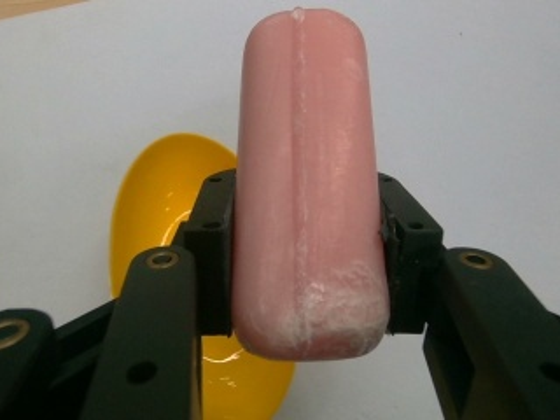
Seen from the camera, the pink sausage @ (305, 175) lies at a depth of 8.6 centimetres.
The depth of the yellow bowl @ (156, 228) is 18.0 centimetres.
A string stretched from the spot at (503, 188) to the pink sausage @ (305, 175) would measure 21.3 centimetres.
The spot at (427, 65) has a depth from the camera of 28.9 centimetres.
